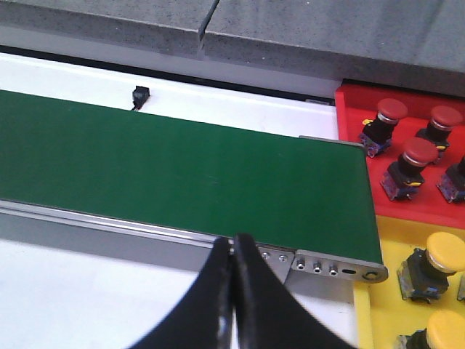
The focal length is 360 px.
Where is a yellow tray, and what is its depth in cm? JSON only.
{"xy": [386, 316], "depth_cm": 34.7}
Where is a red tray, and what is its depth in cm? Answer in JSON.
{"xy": [357, 101], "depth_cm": 56.4}
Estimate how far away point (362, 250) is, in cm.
31.6
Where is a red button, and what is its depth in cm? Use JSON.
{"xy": [391, 108], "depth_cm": 45.0}
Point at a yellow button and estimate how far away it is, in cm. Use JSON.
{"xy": [446, 247], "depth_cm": 31.7}
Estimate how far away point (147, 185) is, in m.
0.348
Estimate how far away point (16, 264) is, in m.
0.355
